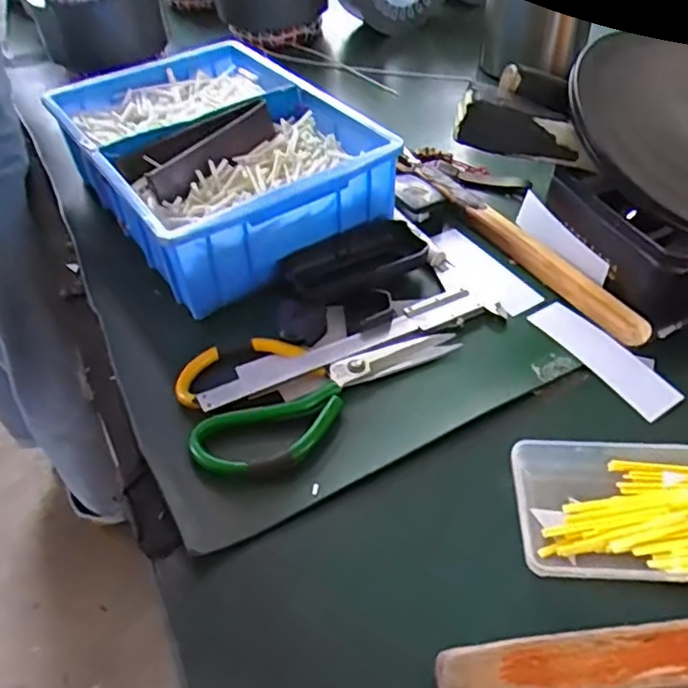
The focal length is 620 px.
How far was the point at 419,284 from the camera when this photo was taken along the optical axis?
0.508 m

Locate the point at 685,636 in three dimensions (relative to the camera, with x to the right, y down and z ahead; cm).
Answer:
(15.9, 13.6, 29.0)

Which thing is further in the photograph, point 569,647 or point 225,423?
point 225,423

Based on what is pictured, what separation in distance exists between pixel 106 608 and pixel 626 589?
97.9 cm

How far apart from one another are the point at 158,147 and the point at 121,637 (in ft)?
2.730

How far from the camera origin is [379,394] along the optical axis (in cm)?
41.8

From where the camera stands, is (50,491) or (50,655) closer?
(50,655)

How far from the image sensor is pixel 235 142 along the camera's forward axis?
0.523m

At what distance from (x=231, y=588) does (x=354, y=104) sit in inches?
30.13

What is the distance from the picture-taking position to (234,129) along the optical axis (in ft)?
1.724

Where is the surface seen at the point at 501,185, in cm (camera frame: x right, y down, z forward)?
(15.0, -15.1, 59.3)

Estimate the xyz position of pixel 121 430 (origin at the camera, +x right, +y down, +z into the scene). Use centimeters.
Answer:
(-14.6, 5.7, 41.0)

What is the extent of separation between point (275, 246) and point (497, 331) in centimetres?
17.8

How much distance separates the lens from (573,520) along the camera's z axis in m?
0.347

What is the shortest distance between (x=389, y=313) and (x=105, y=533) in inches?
33.89

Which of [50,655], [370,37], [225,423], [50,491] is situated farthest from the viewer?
[50,491]

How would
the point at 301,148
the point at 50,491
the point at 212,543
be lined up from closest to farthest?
the point at 212,543, the point at 301,148, the point at 50,491

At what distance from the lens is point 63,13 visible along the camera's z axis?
2.453 ft

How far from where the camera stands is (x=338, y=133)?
1.808 ft

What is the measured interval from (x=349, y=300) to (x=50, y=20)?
594mm

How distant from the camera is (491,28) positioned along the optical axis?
74.1 centimetres

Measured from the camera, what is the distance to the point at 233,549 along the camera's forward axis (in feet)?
1.139

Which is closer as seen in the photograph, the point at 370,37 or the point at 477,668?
the point at 477,668
